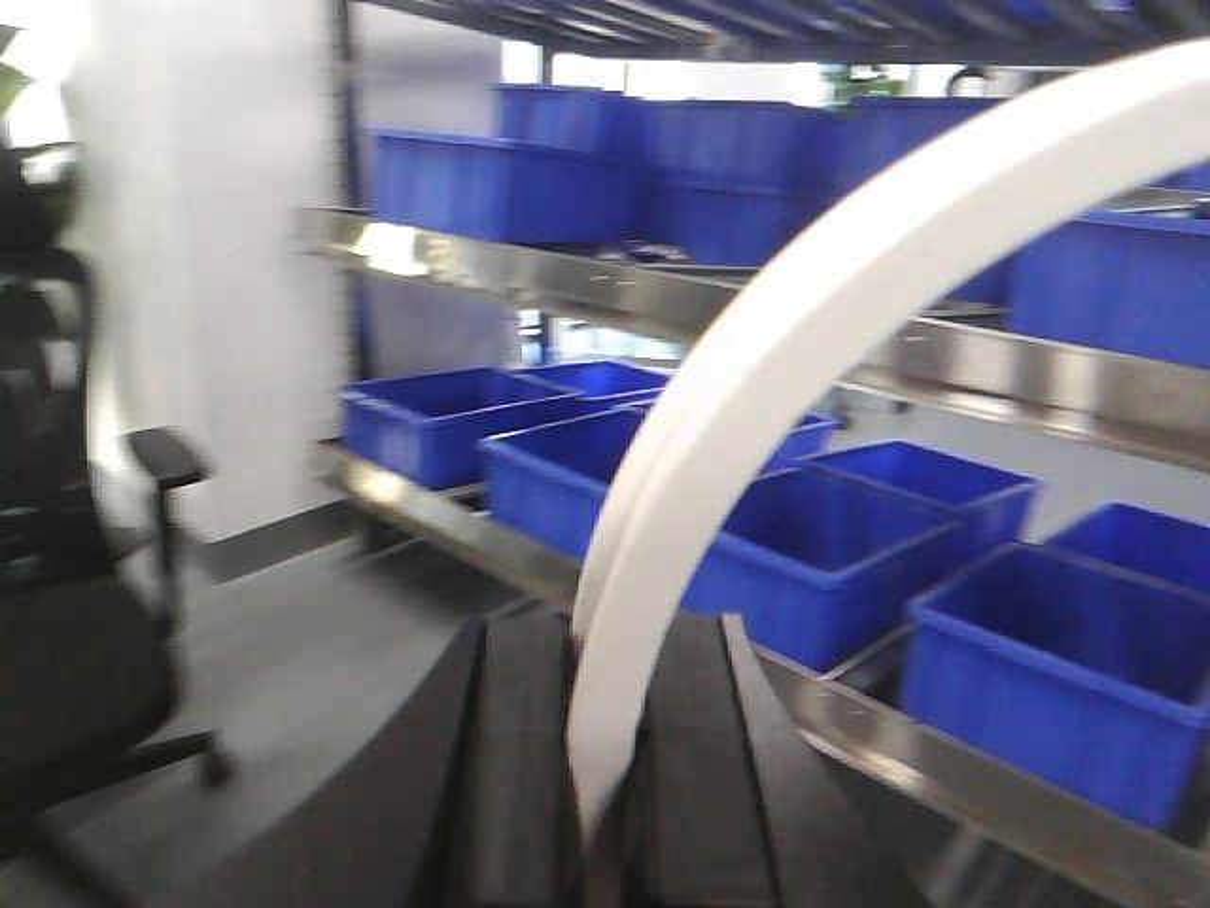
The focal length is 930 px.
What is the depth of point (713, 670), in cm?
9.5
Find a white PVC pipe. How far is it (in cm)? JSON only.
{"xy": [795, 311], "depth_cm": 8.0}
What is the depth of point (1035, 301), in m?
1.099
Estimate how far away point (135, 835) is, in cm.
156.5
